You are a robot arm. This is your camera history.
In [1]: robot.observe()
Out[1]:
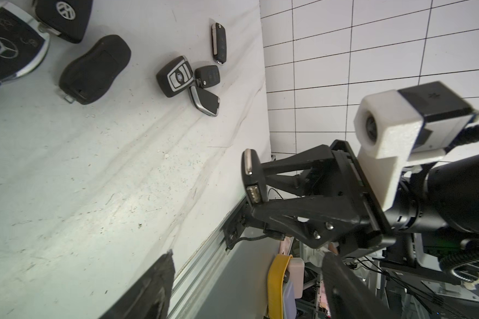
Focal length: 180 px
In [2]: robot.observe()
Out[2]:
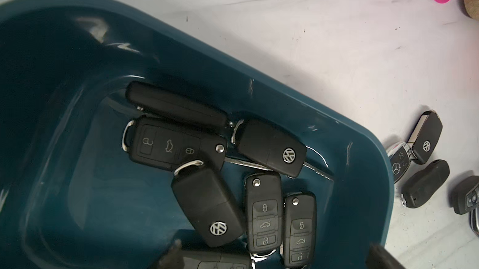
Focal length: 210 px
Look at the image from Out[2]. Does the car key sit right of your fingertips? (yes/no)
no
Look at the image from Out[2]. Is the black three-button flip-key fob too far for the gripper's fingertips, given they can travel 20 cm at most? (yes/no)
no
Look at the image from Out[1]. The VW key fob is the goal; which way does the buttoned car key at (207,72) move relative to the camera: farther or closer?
closer
